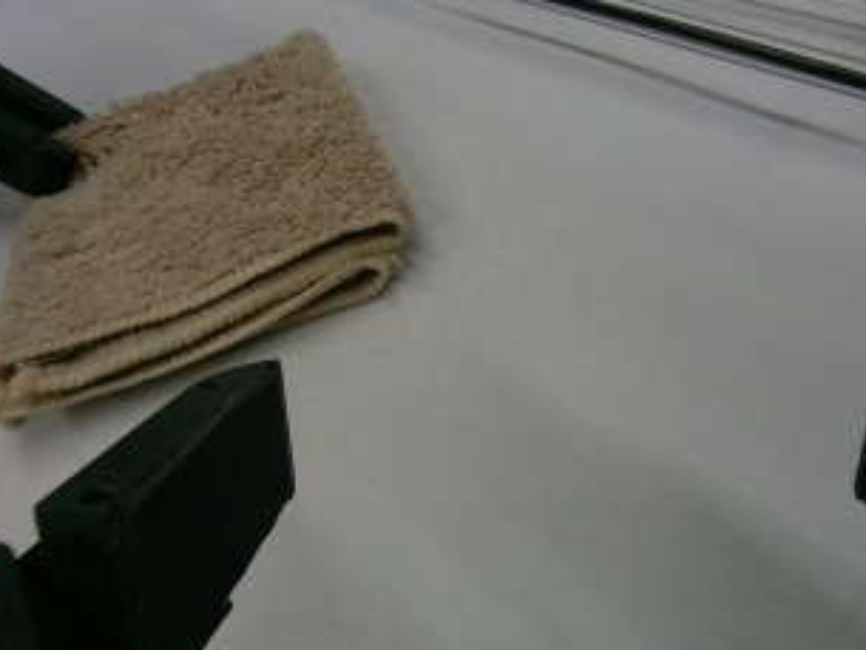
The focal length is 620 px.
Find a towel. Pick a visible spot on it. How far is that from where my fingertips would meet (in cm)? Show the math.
Where the fingertips would meet: pixel (564, 387), depth ≈ 11.2 cm
Towel: pixel (222, 234), depth ≈ 18.9 cm
Ahead = object depth − fingertip depth = 18.9 − 11.2 = 7.7 cm
Right of the fingertips ≈ -9.9 cm
Down from the fingertips ≈ -4.2 cm
Straight-line distance = √(ahead² + right² + down²) = √(7.7² + (-9.9)² + (-4.2)²) = 13.2 cm
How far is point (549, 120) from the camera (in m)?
0.22
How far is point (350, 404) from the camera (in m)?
0.17
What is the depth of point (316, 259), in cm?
18.0
